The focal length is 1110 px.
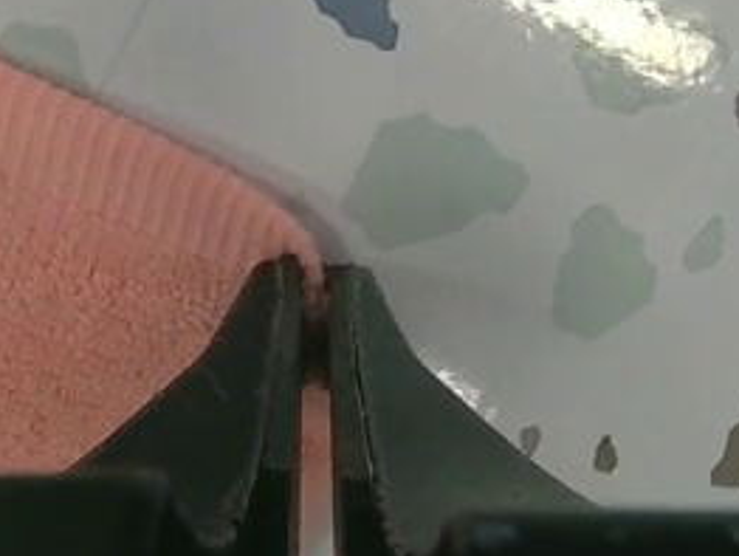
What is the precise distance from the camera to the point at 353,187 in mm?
149

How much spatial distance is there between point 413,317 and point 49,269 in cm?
5.0

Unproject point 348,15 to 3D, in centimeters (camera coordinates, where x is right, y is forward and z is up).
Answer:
(-0.3, 14.0, 3.4)

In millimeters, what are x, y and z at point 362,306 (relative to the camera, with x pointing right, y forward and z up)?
(-1, 125, -3)

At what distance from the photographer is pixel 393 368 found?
10.6 centimetres

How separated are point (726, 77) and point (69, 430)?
10.1 cm

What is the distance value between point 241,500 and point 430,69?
0.082m

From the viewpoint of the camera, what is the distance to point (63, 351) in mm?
149

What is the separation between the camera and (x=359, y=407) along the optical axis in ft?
0.317

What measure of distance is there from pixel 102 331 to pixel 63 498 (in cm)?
11.7

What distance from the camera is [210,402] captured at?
0.097 meters

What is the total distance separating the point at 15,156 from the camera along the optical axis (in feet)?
0.462

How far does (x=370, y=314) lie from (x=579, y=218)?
0.044m

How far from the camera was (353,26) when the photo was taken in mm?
141

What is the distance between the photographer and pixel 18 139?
0.140 metres

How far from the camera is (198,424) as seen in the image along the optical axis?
0.091 meters

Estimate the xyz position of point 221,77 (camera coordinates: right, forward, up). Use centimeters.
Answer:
(-1.9, 14.2, 2.6)
